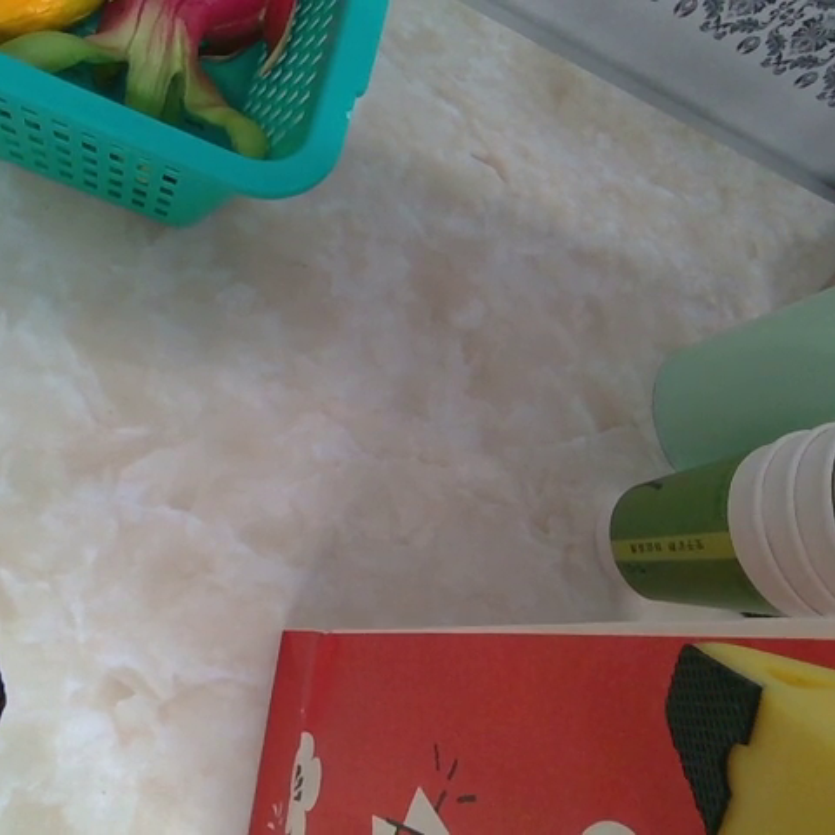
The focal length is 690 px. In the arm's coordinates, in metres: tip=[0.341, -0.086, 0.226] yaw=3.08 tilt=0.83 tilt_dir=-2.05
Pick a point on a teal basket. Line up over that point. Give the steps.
Teal basket: at (303, 108)
Where the gripper would land: (123, 638)
Offset right in the picture ≈ 0.037 m
Offset up in the picture ≈ 0.198 m
Picture right, in the arm's axes = (cos(yaw), sin(yaw)) = (cos(3.08), sin(3.08)) = (-0.998, 0.062)
Picture up, in the arm's axes = (-sin(yaw), cos(yaw)) = (-0.062, -0.998)
Move = offset right · picture right + offset up · picture up = 0.037 · (-0.998, 0.062) + 0.198 · (-0.062, -0.998) = (-0.049, -0.195) m
New position = tip + move = (0.341, -0.086) + (-0.049, -0.195) = (0.292, -0.281) m
Distance to move = √((-0.049)² + (-0.195)²) = 0.201 m
Lined up to begin with (within 0.02 m)? 0.201 ≥ 0.02, so no
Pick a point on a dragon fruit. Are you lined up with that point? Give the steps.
Dragon fruit: at (153, 35)
Where the gripper would land: (123, 638)
Offset right in the picture ≈ -0.019 m, ignoring height (the point only appears right of the landing spot because of the viewpoint)
Offset up in the picture ≈ 0.244 m
Picture right, in the arm's axes = (cos(yaw), sin(yaw)) = (cos(3.08), sin(3.08)) = (-0.998, 0.062)
Picture up, in the arm's axes = (-sin(yaw), cos(yaw)) = (-0.062, -0.998)
Move = offset right · picture right + offset up · picture up = -0.019 · (-0.998, 0.062) + 0.244 · (-0.062, -0.998) = (0.004, -0.245) m
New position = tip + move = (0.341, -0.086) + (0.004, -0.245) = (0.345, -0.331) m
Distance to move = √(0.004² + (-0.245)²) = 0.245 m
Lined up (within 0.02 m)? 0.245 ≥ 0.02, so no
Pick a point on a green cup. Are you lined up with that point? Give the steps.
Green cup: at (814, 364)
Where the gripper would land: (123, 638)
Offset right in the picture ≈ 0.302 m
Offset up in the picture ≈ 0.131 m
Picture right, in the arm's axes = (cos(yaw), sin(yaw)) = (cos(3.08), sin(3.08)) = (-0.998, 0.062)
Picture up, in the arm's axes = (-sin(yaw), cos(yaw)) = (-0.062, -0.998)
Move = offset right · picture right + offset up · picture up = 0.302 · (-0.998, 0.062) + 0.131 · (-0.062, -0.998) = (-0.310, -0.112) m
New position = tip + move = (0.341, -0.086) + (-0.310, -0.112) = (0.031, -0.198) m
Distance to move = √((-0.310)² + (-0.112)²) = 0.330 m
Lined up (within 0.02 m)? 0.330 ≥ 0.02, so no
